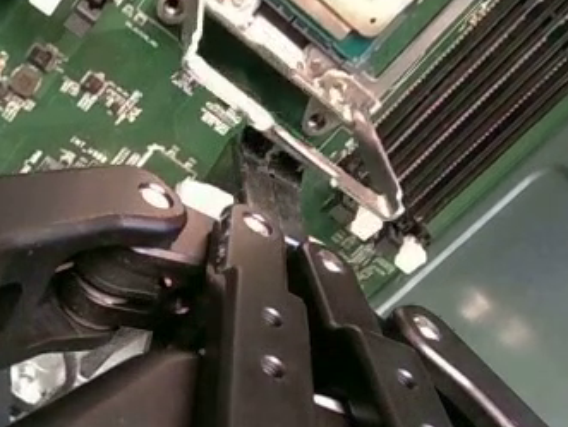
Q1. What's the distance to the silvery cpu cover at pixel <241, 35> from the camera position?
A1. 7.5 inches.

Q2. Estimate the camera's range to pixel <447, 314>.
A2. 8.7 inches.

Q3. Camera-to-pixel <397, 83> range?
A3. 8.3 inches.

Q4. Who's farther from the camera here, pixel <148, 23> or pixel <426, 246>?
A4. Pixel <426, 246>.

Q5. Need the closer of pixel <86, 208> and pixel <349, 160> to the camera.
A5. Pixel <86, 208>.

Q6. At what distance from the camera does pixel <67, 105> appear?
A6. 7.8 inches.

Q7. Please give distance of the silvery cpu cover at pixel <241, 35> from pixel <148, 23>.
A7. 1.1 inches.

